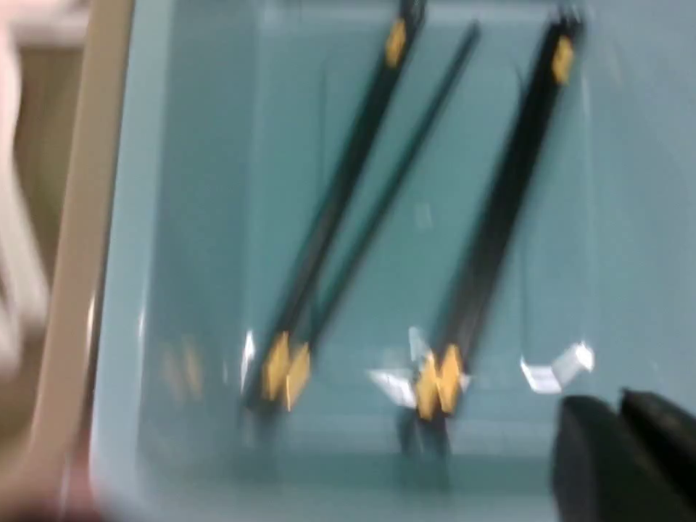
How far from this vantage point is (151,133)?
21.0cm

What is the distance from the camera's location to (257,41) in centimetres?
31.4

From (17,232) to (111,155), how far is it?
117mm

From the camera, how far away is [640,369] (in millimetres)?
271

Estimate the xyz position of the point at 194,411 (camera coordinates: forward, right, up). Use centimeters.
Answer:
(23.3, -5.4, -5.3)

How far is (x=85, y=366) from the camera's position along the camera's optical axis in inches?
7.52

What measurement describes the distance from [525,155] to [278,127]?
11.4 cm

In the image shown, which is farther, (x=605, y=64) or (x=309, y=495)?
(x=605, y=64)

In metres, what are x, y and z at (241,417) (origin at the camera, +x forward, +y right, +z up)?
(0.273, -0.044, -0.065)

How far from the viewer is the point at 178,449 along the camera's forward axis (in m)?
0.22

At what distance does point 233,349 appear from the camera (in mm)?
275

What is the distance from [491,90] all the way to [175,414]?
20.1 centimetres

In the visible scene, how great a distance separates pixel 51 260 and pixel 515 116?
217 millimetres

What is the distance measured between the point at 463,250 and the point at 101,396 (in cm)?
16.3

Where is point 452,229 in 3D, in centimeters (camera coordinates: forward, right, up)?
(29.1, 4.6, 1.4)

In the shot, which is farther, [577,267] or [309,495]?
[577,267]

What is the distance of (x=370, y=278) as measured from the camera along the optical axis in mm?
287

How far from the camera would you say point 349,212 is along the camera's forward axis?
294 mm

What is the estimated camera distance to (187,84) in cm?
23.4

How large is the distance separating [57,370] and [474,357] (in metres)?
0.16

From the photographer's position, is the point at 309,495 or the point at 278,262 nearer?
the point at 309,495
